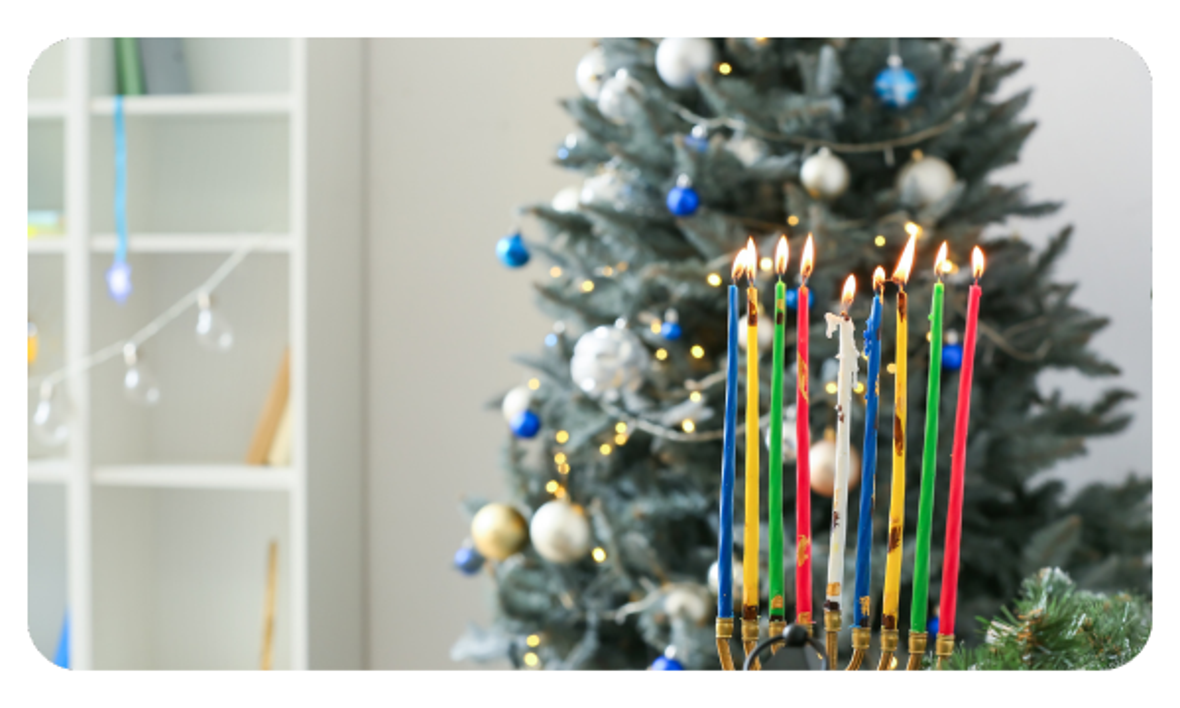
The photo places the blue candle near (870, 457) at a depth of four hundred ten millimetres.
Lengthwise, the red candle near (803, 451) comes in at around one hundred twenty-eight millimetres.
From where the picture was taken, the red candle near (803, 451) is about four hundred eleven millimetres away.
